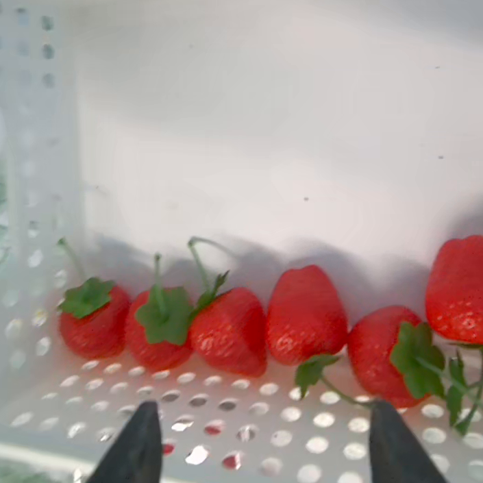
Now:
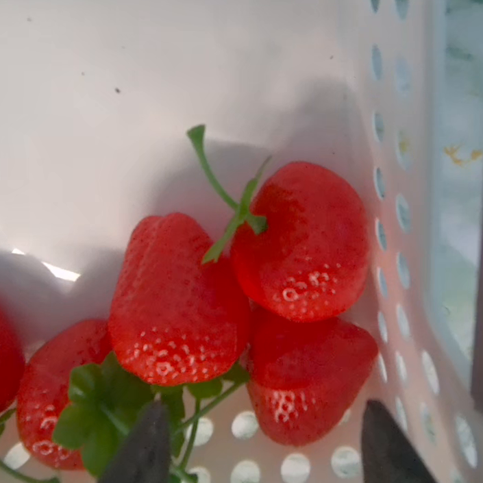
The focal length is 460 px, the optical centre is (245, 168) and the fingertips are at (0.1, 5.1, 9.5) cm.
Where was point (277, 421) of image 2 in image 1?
out of view
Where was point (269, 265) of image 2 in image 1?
out of view
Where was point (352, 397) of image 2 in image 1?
out of view
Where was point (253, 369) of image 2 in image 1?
out of view
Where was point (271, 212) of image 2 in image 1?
out of view
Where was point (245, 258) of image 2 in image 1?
out of view
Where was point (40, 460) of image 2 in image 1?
[367, 382]
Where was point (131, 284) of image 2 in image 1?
[446, 272]
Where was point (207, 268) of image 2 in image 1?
out of view
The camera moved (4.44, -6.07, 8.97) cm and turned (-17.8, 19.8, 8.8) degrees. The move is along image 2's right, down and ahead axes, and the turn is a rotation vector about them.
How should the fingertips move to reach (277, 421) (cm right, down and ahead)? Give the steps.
Match in image 1: out of view, so can't triangulate
Depth ≈ 13.3 cm
Right of the camera ≈ 0.9 cm
Down from the camera ≈ 6.9 cm
Offset = (right, down, depth) − fingertips = (0.9, 6.9, 13.3) − (0.1, 5.1, 9.5) = (0.8, 1.8, 3.8) cm
Between the fingers? no
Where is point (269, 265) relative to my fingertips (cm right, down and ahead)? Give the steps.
Match in image 1: out of view, so can't triangulate
Depth ≈ 11.7 cm
Right of the camera ≈ 0.6 cm
Down from the camera ≈ 2.3 cm
Offset = (right, down, depth) − fingertips = (0.6, 2.3, 11.7) − (0.1, 5.1, 9.5) = (0.5, -2.8, 2.2) cm
Between the fingers? no
